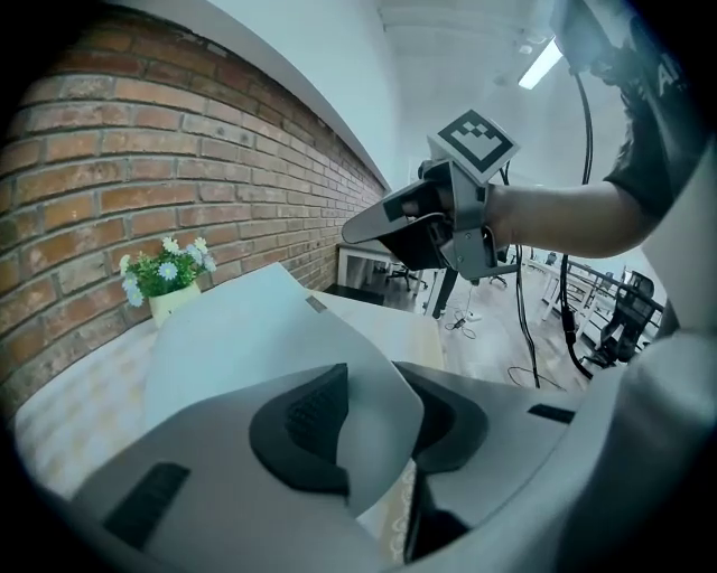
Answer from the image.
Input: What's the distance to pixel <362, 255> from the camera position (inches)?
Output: 46.5 inches, roughly.
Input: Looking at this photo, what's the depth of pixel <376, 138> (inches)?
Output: I'd estimate 44.2 inches.
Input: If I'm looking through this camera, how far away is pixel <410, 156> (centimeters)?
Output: Roughly 229.9 centimeters.
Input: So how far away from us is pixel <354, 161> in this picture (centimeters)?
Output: Pixel <354, 161> sits about 118.4 centimeters away.
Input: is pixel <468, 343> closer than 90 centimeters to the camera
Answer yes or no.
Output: No.
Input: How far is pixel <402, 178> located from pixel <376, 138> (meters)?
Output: approx 1.678 meters
